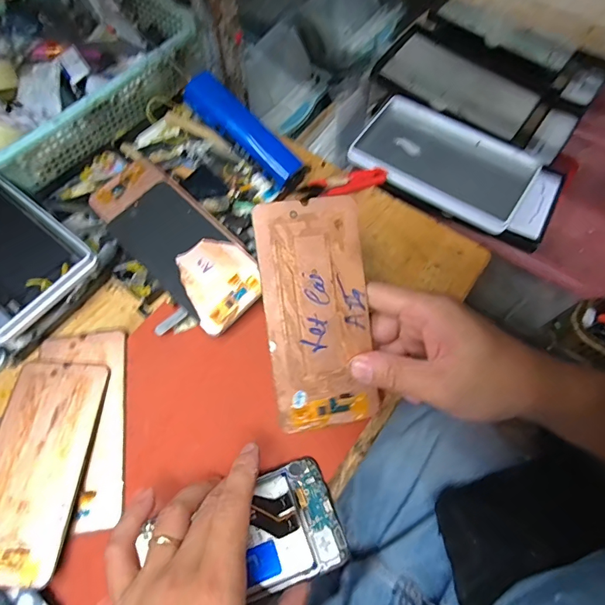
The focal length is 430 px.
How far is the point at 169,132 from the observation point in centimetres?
45.5

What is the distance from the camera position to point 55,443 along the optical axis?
315 millimetres

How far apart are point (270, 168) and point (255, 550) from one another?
0.32m

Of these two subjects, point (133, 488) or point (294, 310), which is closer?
point (294, 310)

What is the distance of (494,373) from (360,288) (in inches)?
3.80

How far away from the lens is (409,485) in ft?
1.53

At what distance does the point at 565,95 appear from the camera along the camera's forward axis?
0.49 metres

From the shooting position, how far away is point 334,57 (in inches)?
25.88

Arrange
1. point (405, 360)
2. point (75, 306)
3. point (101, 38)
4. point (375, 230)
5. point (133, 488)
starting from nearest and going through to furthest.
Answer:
point (405, 360)
point (133, 488)
point (75, 306)
point (375, 230)
point (101, 38)

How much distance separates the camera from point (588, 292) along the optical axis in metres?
0.42

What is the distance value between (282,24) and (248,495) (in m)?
0.62

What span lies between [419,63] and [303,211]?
13.67 inches

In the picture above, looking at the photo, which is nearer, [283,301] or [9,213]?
[283,301]

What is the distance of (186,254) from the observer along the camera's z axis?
1.216 ft

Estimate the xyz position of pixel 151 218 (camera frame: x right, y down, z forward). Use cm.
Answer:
(-13.7, -7.6, 38.4)

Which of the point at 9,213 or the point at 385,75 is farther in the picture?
the point at 385,75

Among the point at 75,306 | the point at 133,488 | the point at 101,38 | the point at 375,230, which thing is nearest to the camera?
the point at 133,488

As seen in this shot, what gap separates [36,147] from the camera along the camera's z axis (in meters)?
0.38

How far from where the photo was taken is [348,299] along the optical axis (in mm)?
285

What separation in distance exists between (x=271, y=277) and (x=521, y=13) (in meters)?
0.21

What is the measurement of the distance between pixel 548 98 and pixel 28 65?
0.56 meters

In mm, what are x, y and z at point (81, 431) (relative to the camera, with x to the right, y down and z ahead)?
(-168, 98, 322)

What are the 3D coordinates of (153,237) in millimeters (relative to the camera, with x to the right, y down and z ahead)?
(-133, -58, 378)
